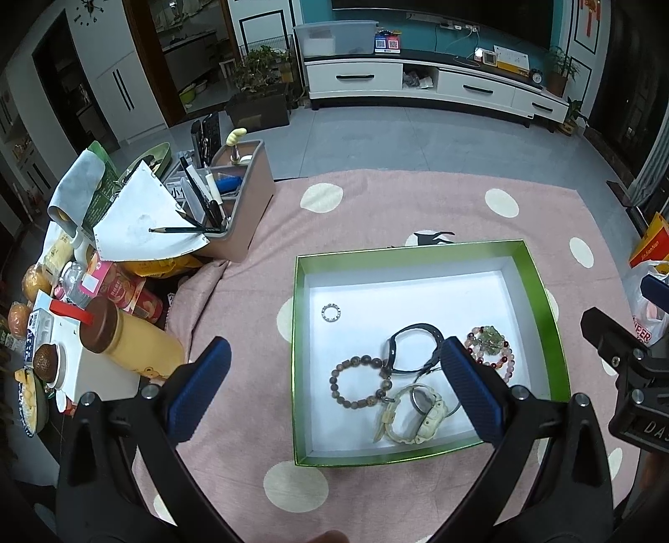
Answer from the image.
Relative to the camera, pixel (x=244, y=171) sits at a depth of 34.9 centimetres.
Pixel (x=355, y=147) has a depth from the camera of 124.6 centimetres.
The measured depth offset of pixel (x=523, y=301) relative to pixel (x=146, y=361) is 3.5 centimetres.
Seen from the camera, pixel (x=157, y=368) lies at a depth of 23.7 centimetres.
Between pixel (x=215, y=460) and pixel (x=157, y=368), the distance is 13.0 centimetres.
